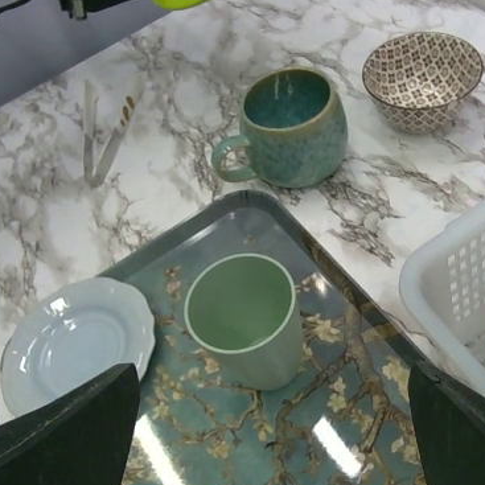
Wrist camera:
If I poke the speckled bowl at x=419, y=75 on its right side, will it slide toward the centre of the photo? yes
To tow the speckled bowl at x=419, y=75 closer to the centre of the photo, which side of it should the rope be tied to, right or left? left
